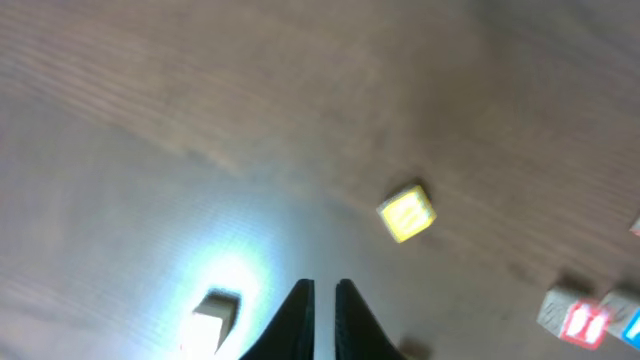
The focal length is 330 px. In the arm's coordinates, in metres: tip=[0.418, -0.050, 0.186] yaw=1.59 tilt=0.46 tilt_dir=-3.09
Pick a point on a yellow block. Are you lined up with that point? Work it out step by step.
Yellow block: at (407, 213)
Spot straight below the gripper: (324, 219)
Gap right in the picture ~ 0.065 m
Gap up in the picture ~ 0.010 m
Picture right, in the arm's axes = (cos(yaw), sin(yaw)) = (cos(1.59), sin(1.59)) = (-0.019, 1.000)
Picture up, in the arm's axes = (-sin(yaw), cos(yaw)) = (-1.000, -0.019)
Move = gap right * picture right + gap up * picture up = 0.065 * (-0.019, 1.000) + 0.010 * (-1.000, -0.019) = (-0.011, 0.065) m
Target = tip + move = (0.418, -0.050) + (-0.011, 0.065) = (0.407, 0.015) m
Length of the move = sqrt((-0.011)**2 + 0.065**2) = 0.066 m
Lined up (within 0.02 m)? 0.066 >= 0.02, so no
